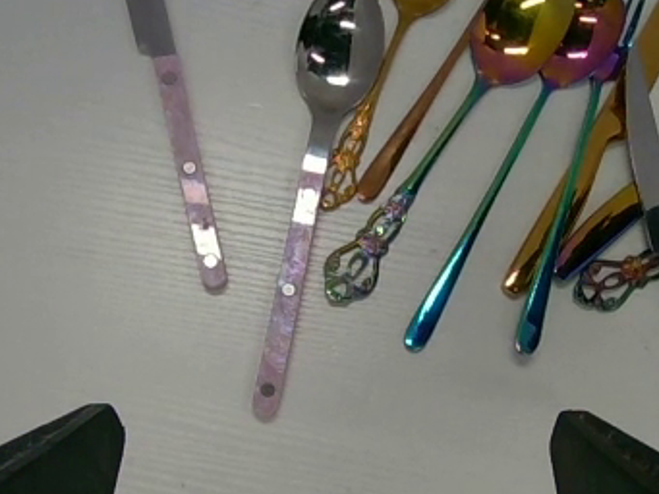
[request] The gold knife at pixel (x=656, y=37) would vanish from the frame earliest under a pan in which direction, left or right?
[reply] left
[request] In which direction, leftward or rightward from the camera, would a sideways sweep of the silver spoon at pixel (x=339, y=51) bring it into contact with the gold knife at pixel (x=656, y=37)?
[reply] rightward
